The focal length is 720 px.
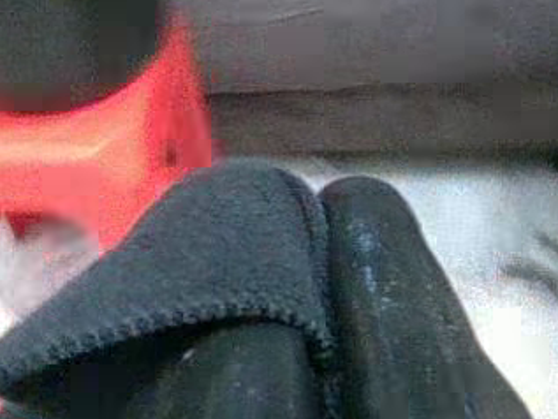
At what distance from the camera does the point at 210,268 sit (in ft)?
0.21

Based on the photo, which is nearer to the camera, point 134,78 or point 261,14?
point 134,78

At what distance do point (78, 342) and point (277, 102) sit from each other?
916mm

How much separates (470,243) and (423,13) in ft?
1.16

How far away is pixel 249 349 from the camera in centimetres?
6.0

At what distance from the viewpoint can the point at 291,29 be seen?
869 mm

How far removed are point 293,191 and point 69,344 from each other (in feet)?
0.12

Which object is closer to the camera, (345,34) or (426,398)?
(426,398)

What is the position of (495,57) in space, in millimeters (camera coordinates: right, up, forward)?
(260, 183, 910)

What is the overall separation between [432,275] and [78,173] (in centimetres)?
54.1

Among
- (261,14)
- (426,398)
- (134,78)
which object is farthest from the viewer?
(261,14)

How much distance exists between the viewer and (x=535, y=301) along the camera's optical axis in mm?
994

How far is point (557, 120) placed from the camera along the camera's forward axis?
1010 millimetres

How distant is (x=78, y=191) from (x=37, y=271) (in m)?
0.47

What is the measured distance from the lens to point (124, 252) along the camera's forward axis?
70 mm

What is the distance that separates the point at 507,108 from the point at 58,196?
63.4 centimetres

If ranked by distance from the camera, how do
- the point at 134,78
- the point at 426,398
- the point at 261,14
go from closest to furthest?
1. the point at 426,398
2. the point at 134,78
3. the point at 261,14

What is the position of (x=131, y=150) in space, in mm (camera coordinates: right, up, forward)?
(-123, 49, 588)

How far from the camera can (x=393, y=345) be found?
62mm

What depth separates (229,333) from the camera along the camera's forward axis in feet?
0.20

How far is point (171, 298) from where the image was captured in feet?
0.20

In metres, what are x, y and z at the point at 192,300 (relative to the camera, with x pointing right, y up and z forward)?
(-0.007, -0.008, 0.060)
